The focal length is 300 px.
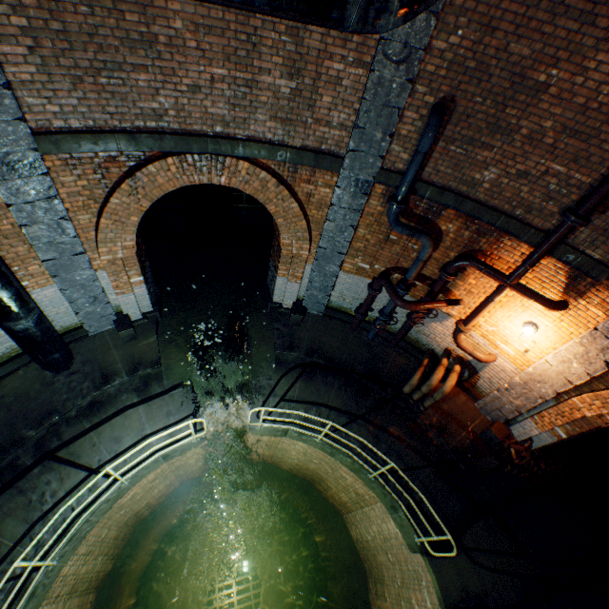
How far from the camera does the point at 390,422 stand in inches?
308

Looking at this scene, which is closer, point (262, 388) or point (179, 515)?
point (262, 388)

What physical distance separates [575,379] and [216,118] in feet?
26.9

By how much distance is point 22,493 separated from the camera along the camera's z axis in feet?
18.4

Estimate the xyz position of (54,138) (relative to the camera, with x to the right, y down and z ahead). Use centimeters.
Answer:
(-360, -240, 439)

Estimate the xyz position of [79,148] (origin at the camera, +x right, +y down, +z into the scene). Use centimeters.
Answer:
(-342, -237, 463)

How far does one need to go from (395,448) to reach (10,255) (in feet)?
28.7

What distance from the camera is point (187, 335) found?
335 inches

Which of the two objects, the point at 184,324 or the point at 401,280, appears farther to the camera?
the point at 184,324

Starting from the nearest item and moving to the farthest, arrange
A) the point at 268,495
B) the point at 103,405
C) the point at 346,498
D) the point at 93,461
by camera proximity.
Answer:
the point at 93,461, the point at 103,405, the point at 346,498, the point at 268,495

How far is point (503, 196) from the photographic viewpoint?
541cm

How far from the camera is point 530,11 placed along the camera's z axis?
3.93 meters

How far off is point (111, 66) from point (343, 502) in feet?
39.5

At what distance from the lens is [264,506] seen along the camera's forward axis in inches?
596

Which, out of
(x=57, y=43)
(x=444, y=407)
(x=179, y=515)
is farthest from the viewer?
(x=179, y=515)

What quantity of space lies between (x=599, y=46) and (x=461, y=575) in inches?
368

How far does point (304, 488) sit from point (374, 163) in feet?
39.6

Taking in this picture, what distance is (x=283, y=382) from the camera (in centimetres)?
796

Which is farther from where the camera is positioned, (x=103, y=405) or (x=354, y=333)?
(x=354, y=333)

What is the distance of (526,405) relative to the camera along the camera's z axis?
694cm

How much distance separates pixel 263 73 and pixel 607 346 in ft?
24.3

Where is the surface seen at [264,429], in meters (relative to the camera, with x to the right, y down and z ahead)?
(-0.98, 3.03, 7.37)

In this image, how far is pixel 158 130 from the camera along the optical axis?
499 centimetres
